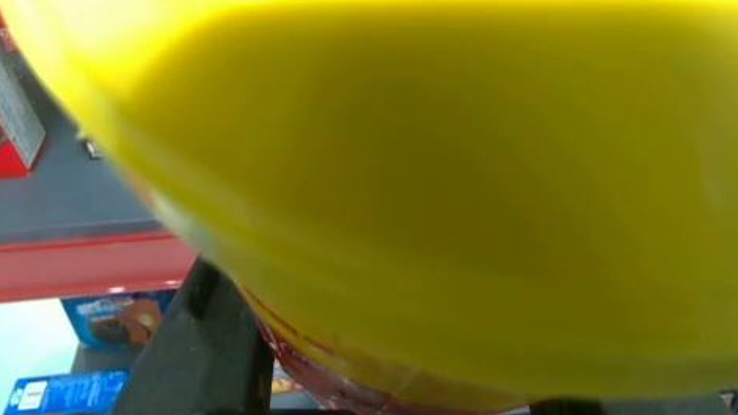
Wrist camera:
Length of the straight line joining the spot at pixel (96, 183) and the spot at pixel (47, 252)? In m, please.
My estimate is 0.058 m.
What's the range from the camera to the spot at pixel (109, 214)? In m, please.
It's roughly 0.331 m from the lens.
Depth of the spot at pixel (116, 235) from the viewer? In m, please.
Approximately 0.324 m.
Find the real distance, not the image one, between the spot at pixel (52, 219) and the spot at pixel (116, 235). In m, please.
Around 0.047 m, point to point.
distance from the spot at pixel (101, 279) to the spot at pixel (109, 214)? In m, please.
roughly 0.043 m
